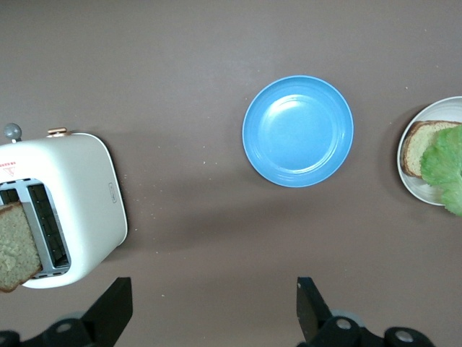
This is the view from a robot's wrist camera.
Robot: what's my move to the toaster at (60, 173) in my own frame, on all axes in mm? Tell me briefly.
Travel 231 mm left, 46 mm up and 226 mm forward.

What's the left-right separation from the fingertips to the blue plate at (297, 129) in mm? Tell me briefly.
It's 128 mm right.

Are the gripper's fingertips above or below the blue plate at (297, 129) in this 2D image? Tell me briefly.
In the 2D image, the gripper's fingertips are below the blue plate at (297, 129).

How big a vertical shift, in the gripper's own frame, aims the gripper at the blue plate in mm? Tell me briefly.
A correction of 117 mm up.

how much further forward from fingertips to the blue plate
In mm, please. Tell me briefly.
Estimated 361 mm.

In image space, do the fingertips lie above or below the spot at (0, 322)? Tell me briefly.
The fingertips appear above the spot at (0, 322) in the image.

